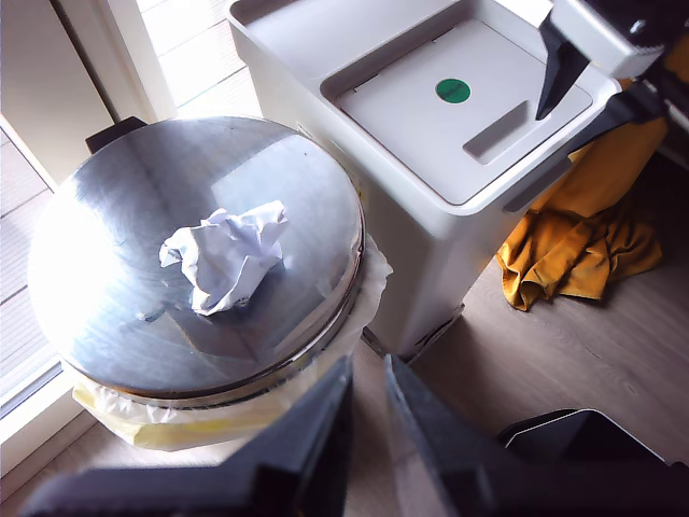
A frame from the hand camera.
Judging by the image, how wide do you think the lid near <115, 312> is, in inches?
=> Close to 11.0 in.
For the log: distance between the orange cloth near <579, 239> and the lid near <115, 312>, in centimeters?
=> About 109.1 cm.
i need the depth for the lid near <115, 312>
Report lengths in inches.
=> The camera is 15.6 in from the lid near <115, 312>.
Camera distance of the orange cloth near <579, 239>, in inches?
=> Around 46.9 in.
